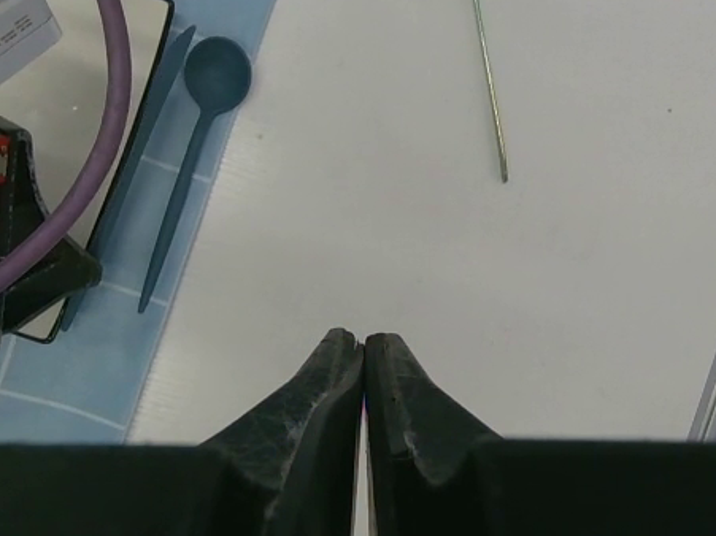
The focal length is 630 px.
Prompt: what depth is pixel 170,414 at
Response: Roughly 40.7 cm.

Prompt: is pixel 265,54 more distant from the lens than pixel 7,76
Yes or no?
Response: Yes.

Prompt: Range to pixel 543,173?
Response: Roughly 44.9 cm.

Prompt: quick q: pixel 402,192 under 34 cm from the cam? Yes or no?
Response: No.

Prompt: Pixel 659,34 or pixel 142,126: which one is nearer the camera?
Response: Pixel 142,126.

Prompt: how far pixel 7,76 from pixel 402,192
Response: Roughly 25.1 cm.

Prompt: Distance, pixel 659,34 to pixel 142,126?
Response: Roughly 37.7 cm.

